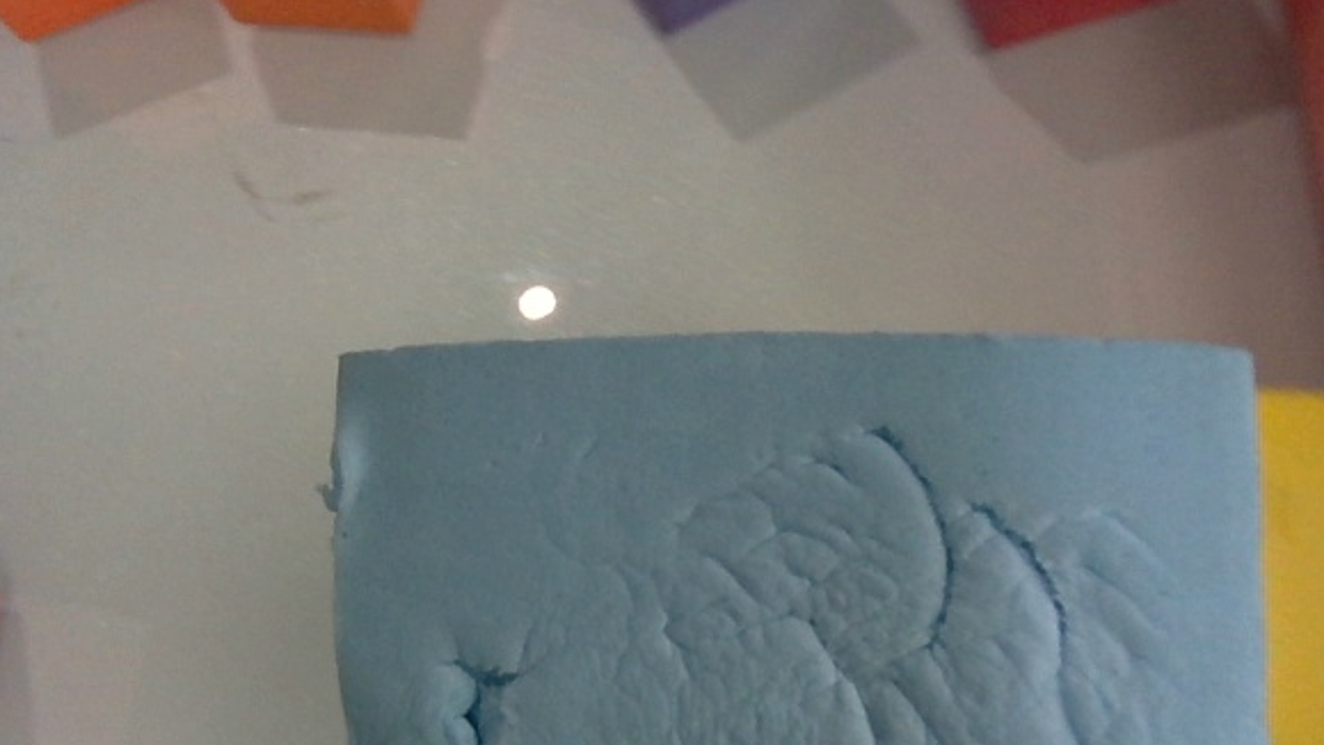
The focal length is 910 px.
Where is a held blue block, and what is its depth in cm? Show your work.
Location: (801, 673)
Endpoints: (339, 674), (1263, 674)
Span in pixels = 1263 - 339 = 924 px
Actual span ≈ 6.0 cm
Distance from the camera = focal length × actual span / span in pixels = 910 × 6.0 / 924 = 5.9 cm
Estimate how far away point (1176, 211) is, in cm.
22.8
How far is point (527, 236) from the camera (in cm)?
25.2
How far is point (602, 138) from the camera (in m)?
0.258
